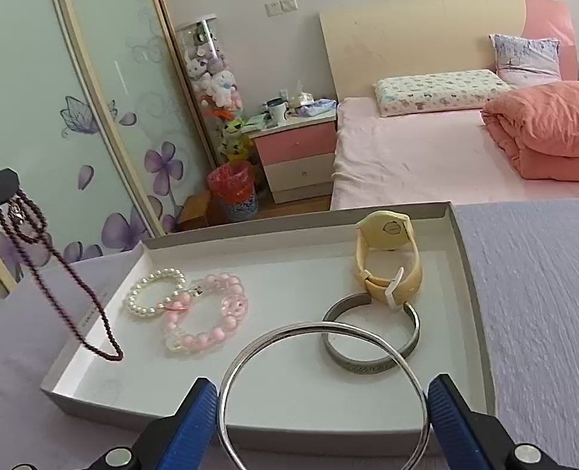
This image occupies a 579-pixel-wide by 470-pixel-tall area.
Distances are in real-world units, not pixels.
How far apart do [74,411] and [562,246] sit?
0.432 meters

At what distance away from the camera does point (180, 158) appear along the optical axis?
2001 millimetres

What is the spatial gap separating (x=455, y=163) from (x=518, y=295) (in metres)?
0.972

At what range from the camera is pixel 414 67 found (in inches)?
71.03

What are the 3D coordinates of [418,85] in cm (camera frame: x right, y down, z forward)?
(60.8, -75.2, 162.0)

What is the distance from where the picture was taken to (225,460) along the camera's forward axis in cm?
18.5

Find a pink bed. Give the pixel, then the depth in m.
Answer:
[444, 163], 1.098 m

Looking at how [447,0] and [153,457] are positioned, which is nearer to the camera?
[153,457]

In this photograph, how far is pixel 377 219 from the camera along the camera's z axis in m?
0.287

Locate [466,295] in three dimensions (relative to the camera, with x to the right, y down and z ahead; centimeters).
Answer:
(12.1, 3.9, 22.7)

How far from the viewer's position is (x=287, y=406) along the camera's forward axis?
0.207m

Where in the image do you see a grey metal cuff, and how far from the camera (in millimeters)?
(365, 365), 207 millimeters

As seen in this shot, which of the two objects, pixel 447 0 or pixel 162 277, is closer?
pixel 162 277

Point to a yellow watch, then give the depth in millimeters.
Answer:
(388,254), 304 millimeters

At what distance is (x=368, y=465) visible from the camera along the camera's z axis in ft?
0.527

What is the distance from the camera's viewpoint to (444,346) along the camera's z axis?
0.209 metres

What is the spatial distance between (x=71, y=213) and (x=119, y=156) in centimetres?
37.7

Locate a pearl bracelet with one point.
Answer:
(154, 291)

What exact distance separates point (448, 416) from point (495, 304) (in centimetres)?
17.7

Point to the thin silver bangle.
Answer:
[326,416]

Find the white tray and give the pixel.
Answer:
(479, 353)

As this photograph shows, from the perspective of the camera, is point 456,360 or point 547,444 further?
point 456,360

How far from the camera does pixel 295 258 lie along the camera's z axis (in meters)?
0.332
